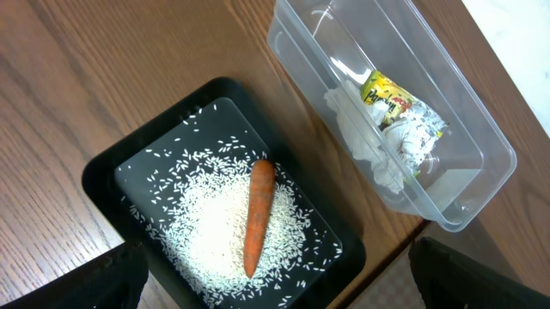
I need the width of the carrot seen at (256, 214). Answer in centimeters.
2.3 cm

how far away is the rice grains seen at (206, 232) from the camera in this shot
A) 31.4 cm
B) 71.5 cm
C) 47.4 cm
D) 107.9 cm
A

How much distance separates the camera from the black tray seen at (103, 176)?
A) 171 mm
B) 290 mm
B

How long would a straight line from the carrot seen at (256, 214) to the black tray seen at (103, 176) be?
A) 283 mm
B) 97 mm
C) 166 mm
C

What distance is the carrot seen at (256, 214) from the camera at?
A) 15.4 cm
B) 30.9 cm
B

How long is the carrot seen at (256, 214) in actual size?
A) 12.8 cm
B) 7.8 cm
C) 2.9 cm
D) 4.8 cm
A

